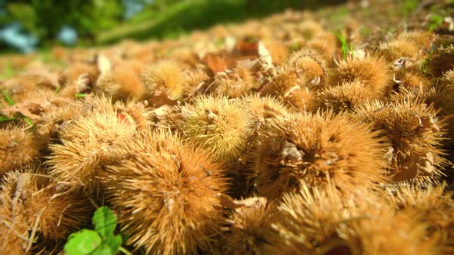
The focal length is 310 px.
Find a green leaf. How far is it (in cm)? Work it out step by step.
Pixel: (105, 221)
Edge pixels: (101, 206), (107, 236)
Apparent size = sqrt((107 - 101)**2 + (236 - 206)**2) = 31 px
Physical size ~ 1.5 cm
Distance from the camera = focal length * physical size / apparent size = 310 * 1.5 / 31 = 15.0 cm
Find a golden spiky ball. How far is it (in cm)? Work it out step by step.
Pixel: (316, 154)
Edge pixels: (253, 156), (384, 153)
Apparent size = sqrt((384 - 253)**2 + (156 - 153)**2) = 131 px
Physical size ~ 6.3 cm
Distance from the camera = focal length * physical size / apparent size = 310 * 6.3 / 131 = 14.9 cm
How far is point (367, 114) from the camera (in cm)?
17.6
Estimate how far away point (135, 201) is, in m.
0.140
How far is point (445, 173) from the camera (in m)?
0.179
